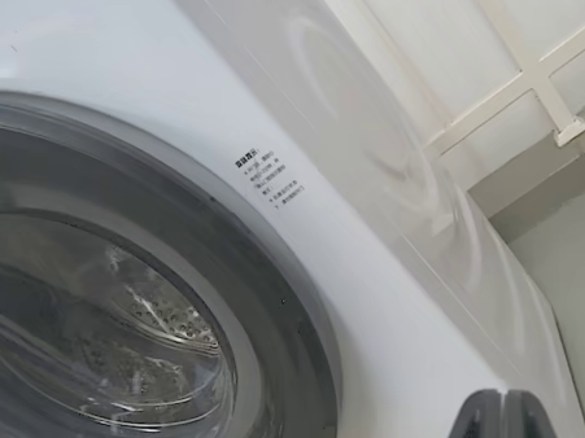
Operator: Does the gap between the lens and the spot at pixel (481, 175) exceed 300 centimetres?
A) Yes
B) No
Robot: B
Operator: Does the gap between the lens and the spot at pixel (192, 16) exceed 60 centimetres?
A) No
B) Yes
Robot: A
Operator: Does the gap between the lens and the spot at pixel (25, 324) exceed 40 centimetres?
A) No
B) Yes
Robot: B
Operator: Does the gap between the lens and the spot at pixel (184, 292) exceed 40 centimetres?
A) Yes
B) No
Robot: A
Operator: Does the gap between the lens and the spot at pixel (531, 157) exceed 270 centimetres?
A) No
B) Yes
Robot: A
Operator: Does the gap between the lens and the spot at pixel (577, 34) exceed 50 centimetres?
A) No
B) Yes
Robot: B
Operator: Depth to the spot at pixel (7, 334), please.
A) 45 centimetres
B) 97 centimetres
C) 66 centimetres
Robot: C
